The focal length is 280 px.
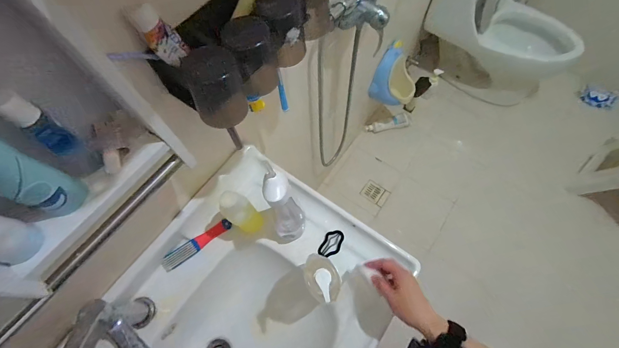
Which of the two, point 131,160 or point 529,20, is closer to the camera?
point 131,160

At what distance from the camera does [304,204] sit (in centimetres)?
62.9

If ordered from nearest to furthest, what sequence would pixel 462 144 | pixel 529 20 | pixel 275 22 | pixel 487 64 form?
pixel 275 22 → pixel 529 20 → pixel 487 64 → pixel 462 144

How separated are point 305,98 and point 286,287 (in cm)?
52.3

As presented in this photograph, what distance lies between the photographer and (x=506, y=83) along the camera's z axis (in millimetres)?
1557

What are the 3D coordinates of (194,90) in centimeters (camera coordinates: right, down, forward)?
(-15.5, -11.3, 38.2)

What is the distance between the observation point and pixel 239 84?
0.400 metres

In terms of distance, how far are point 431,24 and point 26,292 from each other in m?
1.700

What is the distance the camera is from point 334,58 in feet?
3.016

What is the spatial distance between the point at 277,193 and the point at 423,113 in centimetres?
169.6

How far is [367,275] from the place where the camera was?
20.43 inches

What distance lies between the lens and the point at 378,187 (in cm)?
146.7

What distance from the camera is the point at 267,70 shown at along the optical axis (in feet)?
1.352

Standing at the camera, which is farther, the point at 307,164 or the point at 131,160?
the point at 307,164

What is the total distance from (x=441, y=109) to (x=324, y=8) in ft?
5.349

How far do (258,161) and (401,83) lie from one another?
3.064 feet

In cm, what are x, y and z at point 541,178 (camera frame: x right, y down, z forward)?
(130.7, 2.6, 160.5)

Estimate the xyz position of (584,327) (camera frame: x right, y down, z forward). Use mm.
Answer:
(1068, 597, 1106)

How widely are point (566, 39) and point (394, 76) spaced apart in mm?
809

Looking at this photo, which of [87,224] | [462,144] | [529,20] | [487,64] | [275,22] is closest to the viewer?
[87,224]

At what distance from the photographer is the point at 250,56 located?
392 mm

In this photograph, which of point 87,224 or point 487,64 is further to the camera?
point 487,64

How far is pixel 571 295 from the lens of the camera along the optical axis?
47.03 inches
